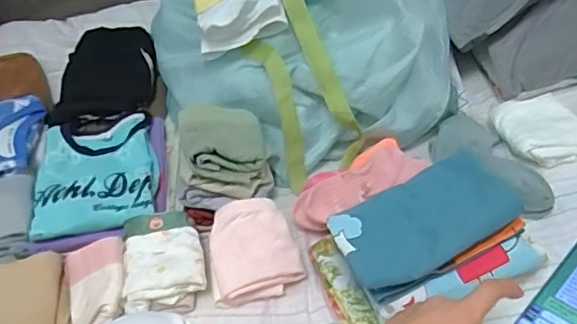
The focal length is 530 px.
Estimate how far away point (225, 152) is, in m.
0.597
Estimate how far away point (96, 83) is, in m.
0.853
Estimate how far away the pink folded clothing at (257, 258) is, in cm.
58.2
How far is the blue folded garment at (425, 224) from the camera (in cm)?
50.8
